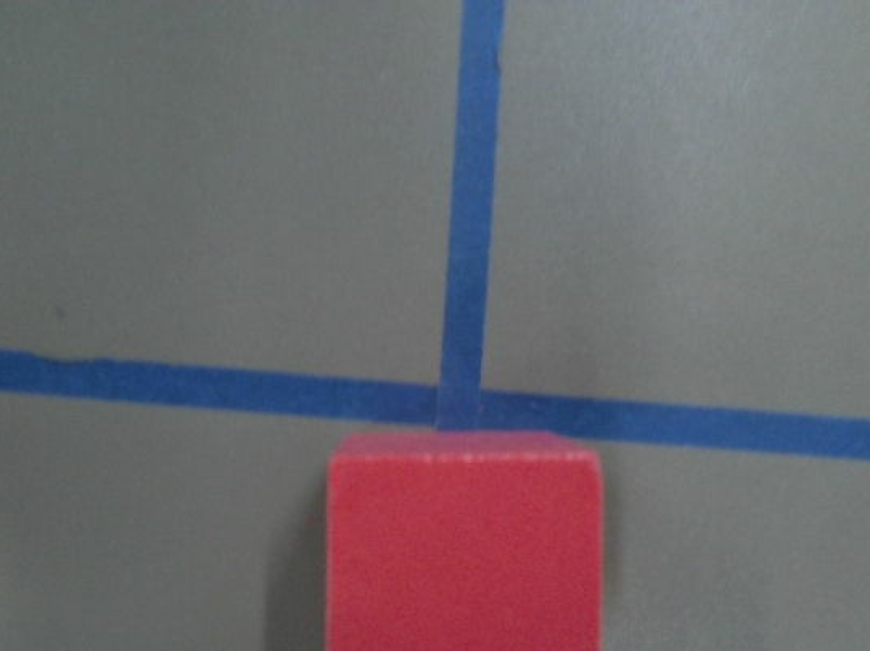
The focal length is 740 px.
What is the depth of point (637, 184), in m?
0.186
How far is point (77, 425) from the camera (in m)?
0.186
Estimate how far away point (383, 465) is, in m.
0.139
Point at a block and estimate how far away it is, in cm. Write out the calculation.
Position in the image: (463, 566)
Opposite edges: (328, 588), (600, 588)
Size in pixels = 600 - 328 = 272 px
True size ≈ 5.1 cm
Depth = focal length × true size / size in pixels = 740 × 5.1 / 272 = 13.9 cm
